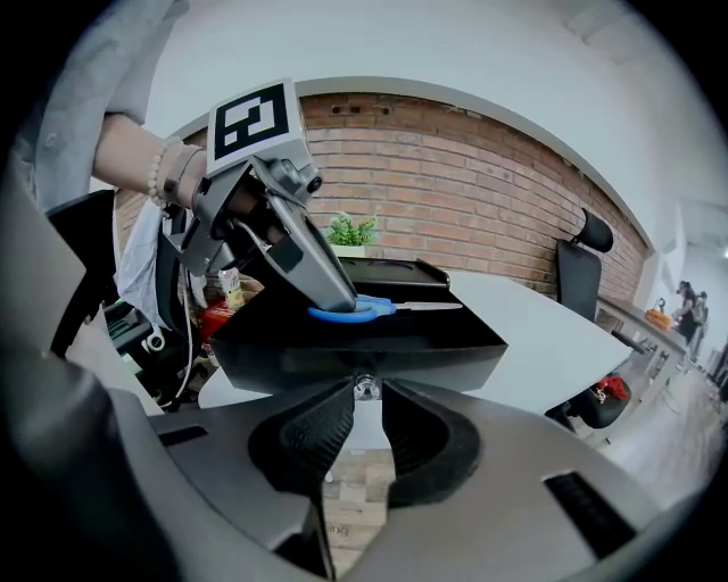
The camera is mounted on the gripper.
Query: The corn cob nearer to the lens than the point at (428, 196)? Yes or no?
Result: There isn't a corn cob in this view.
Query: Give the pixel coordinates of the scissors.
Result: (381, 306)
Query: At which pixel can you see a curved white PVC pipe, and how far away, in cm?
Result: I'd need a view that shows the curved white PVC pipe, and this one doesn't.
